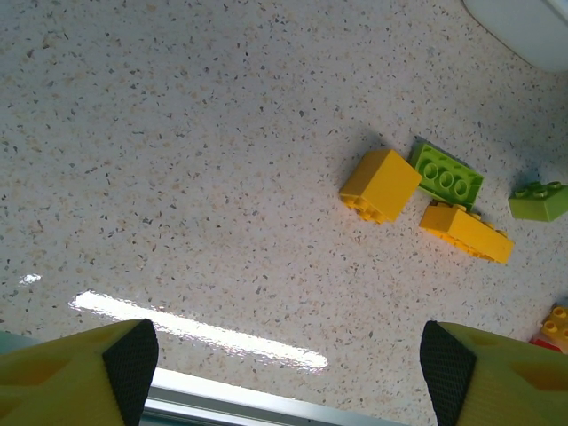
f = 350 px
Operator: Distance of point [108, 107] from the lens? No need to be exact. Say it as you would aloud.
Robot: twenty centimetres
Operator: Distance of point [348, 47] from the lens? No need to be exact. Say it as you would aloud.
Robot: twenty-four centimetres
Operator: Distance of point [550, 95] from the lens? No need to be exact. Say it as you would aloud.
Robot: thirty centimetres
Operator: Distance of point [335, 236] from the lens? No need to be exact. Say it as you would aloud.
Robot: twenty-five centimetres
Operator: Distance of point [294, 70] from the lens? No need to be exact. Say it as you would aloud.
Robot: twenty-three centimetres
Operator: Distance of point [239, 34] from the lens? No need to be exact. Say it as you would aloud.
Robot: twenty-two centimetres
